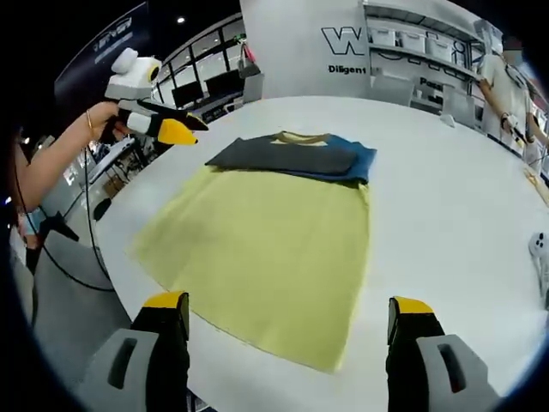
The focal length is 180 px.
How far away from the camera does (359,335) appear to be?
12.5 cm

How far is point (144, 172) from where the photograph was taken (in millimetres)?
513

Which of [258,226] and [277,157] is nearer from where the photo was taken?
[258,226]

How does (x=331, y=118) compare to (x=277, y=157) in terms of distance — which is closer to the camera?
(x=277, y=157)

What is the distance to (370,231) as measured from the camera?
20.1 centimetres

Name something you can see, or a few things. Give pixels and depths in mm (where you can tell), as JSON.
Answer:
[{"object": "counter", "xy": [446, 171]}, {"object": "yellow template", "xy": [267, 250], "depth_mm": 208}, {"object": "folded garment", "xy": [291, 155], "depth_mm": 349}]

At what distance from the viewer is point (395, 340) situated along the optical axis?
6.0 centimetres

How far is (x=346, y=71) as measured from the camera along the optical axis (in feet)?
5.803

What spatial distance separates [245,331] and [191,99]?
323.3 cm

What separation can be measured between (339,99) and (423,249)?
0.873 meters

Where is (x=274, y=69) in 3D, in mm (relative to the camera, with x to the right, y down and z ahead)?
(-138, -2085, 1983)

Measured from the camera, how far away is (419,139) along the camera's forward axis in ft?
1.226

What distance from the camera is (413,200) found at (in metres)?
0.225

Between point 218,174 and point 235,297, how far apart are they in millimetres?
264

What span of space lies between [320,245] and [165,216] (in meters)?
0.278

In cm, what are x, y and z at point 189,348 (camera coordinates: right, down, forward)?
(-9.9, 13.8, 13.0)

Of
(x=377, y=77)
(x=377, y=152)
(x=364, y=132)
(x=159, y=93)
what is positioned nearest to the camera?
(x=377, y=152)

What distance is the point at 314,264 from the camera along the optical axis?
0.185m
